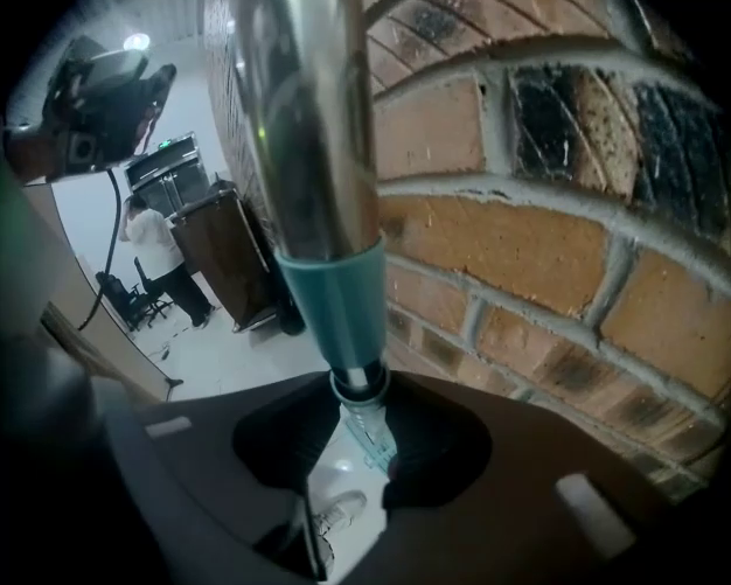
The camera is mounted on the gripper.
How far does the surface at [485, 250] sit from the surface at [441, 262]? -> The distance is about 3.3 centimetres.
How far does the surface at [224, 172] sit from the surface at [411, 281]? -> The distance is about 368.1 centimetres.
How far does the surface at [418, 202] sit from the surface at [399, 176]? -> The distance is about 2.3 centimetres.
